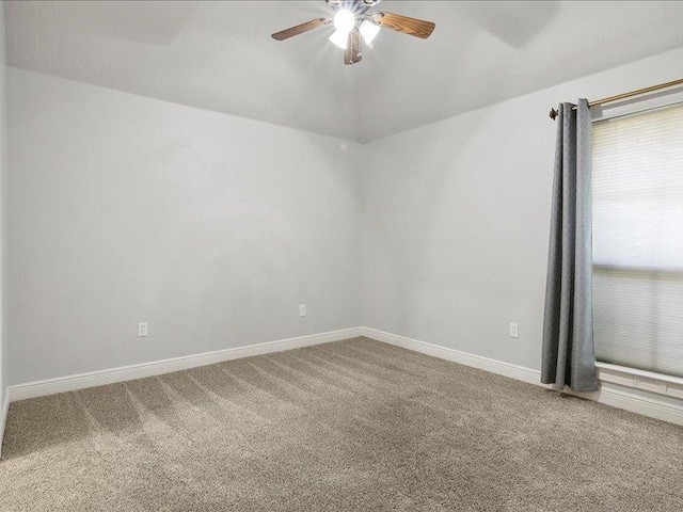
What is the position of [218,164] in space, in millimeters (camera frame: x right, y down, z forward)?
(-1150, -851, 3729)

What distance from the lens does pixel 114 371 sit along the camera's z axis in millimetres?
3178

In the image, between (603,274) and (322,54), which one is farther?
(322,54)

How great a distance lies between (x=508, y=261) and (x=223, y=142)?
9.14ft

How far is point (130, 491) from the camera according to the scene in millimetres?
1787

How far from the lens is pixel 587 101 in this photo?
274cm

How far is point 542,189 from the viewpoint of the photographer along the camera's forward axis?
10.3ft

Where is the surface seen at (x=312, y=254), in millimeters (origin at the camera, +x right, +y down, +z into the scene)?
(-324, -18, 4414)

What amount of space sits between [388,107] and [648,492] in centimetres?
352

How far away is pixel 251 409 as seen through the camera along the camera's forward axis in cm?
269

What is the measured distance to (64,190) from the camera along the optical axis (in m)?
2.98

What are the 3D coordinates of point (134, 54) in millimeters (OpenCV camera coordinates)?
(-1530, -1491, 2961)

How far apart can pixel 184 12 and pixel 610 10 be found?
108 inches

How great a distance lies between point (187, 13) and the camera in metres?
2.78

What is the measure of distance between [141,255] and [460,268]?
2828 millimetres

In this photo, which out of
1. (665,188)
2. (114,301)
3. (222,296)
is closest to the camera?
(665,188)

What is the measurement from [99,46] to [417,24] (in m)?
2.24

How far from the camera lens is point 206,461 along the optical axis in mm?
2037

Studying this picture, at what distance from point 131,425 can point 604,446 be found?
2751mm

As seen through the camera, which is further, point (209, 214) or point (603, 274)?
point (209, 214)

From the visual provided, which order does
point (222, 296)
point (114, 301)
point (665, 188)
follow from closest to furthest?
point (665, 188) < point (114, 301) < point (222, 296)

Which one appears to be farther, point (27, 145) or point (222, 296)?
point (222, 296)

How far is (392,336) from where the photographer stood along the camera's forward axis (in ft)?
14.6
